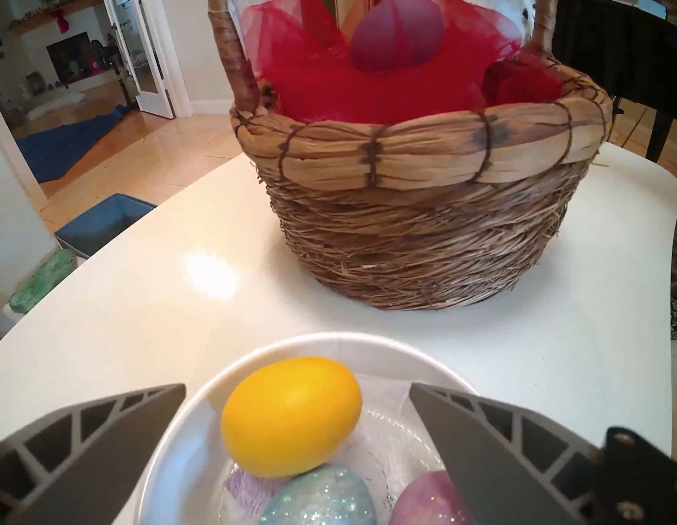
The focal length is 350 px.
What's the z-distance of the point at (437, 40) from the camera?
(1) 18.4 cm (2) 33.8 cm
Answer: 1
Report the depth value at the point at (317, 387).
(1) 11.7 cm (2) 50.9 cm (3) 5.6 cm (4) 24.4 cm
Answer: 1
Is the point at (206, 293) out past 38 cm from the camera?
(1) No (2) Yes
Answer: 1
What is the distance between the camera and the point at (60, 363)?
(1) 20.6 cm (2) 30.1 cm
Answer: 1
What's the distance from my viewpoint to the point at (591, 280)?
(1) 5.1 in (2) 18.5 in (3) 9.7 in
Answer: 3
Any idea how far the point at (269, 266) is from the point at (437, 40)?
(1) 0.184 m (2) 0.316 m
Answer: 1
